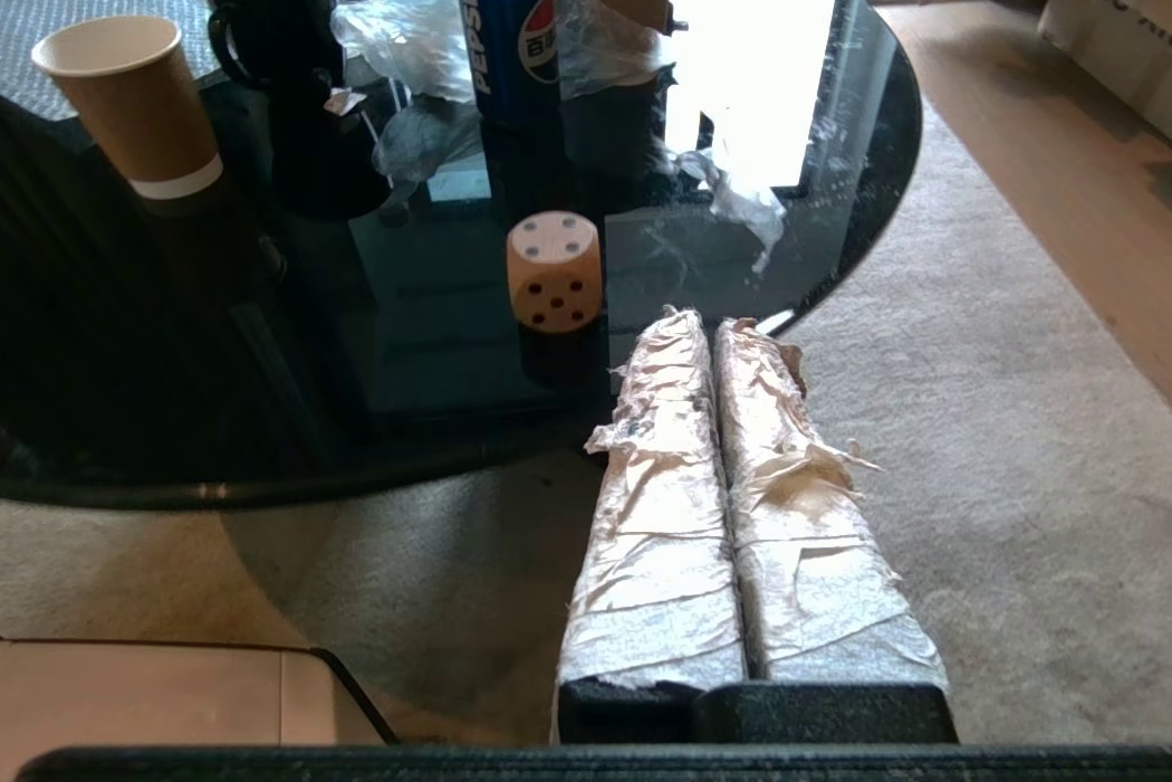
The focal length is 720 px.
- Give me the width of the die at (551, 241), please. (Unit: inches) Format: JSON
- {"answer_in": 2.0}
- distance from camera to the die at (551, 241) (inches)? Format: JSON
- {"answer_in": 15.1}
